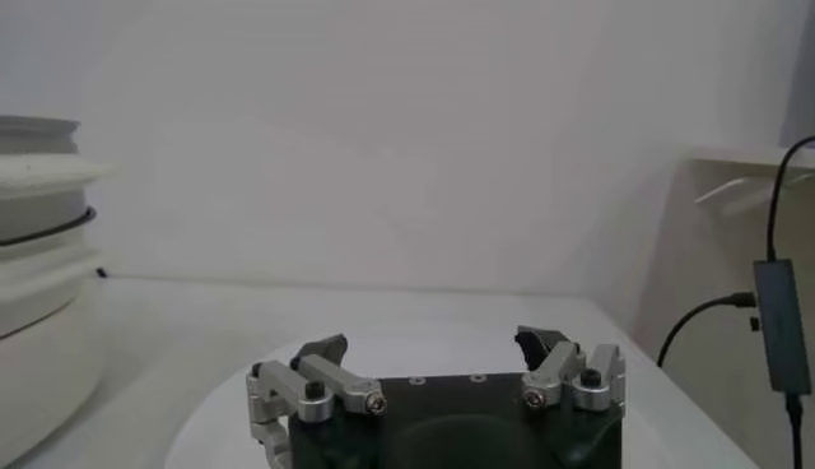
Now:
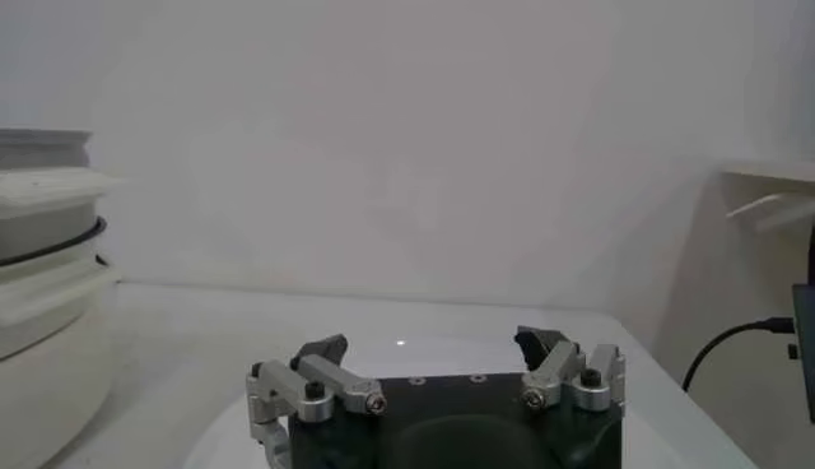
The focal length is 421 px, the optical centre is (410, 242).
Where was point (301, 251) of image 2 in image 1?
[287, 241]
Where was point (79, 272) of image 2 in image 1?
[73, 255]
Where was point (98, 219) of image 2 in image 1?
[88, 208]
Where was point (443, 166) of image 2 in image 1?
[426, 155]
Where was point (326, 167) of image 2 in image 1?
[311, 158]
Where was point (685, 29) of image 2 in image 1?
[655, 22]
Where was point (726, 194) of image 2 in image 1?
[695, 180]
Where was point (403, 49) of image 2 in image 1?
[385, 41]
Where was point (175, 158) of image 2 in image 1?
[160, 150]
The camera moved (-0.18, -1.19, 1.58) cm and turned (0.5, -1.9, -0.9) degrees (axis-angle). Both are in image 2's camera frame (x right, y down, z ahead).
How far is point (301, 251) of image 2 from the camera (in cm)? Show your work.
In image 1: (287, 241)
Lens distortion: small
Without the rotation = (287, 241) rotated by (-0.5, 1.9, 0.9) degrees = (302, 243)
Disparity in y = 243 − 251 = -8 px, too small to triangulate
Estimated depth ≈ 60.6 cm
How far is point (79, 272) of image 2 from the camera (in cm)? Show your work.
In image 1: (73, 255)
Lens distortion: small
Without the rotation = (73, 255) rotated by (-0.5, 1.9, 0.9) degrees = (95, 253)
Disparity in y = 253 − 272 = -19 px
Pixels from centre = 253 − 242 = 11 px
Depth = (focal length × move down − pixels from centre × move ahead) ÷ disparity = (421 × (-1.19) − 11 × 1.58) ÷ (-19) = (-500.99 − 17.38) ÷ (-19) = -518.37 ÷ (-19) = 27.3 cm
